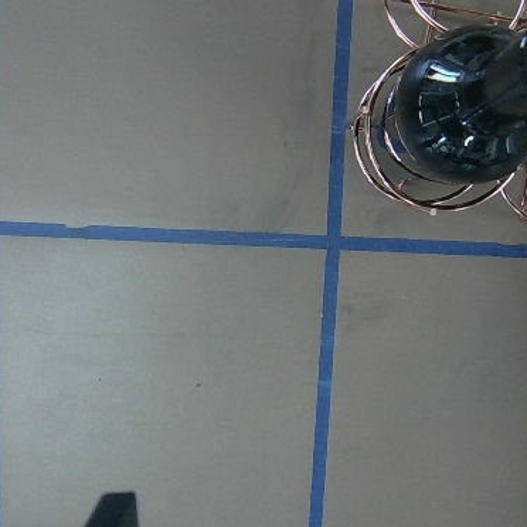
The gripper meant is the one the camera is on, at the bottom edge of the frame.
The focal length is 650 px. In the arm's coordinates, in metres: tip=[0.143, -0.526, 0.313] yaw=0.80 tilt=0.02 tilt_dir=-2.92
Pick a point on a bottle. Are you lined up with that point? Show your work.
Bottle: pixel (478, 94)
Spot straight below the gripper: (312, 307)
Error right in the image ≈ 0.064 m
Error up in the image ≈ 0.115 m
Image right, in the arm's axes = (cos(yaw), sin(yaw)) = (cos(0.80), sin(0.80)) = (0.697, 0.717)
Image up, in the arm's axes = (-sin(yaw), cos(yaw)) = (-0.717, 0.697)
Move = error right * image right + error up * image up = 0.064 * (0.697, 0.717) + 0.115 * (-0.717, 0.697) = (-0.038, 0.126) m
Goal = tip + move = (0.143, -0.526) + (-0.038, 0.126) = (0.105, -0.400) m
Length of the move = sqrt((-0.038)^2 + 0.126^2) = 0.132 m
Lined up (within 0.02 m)? 0.132 >= 0.02, so no
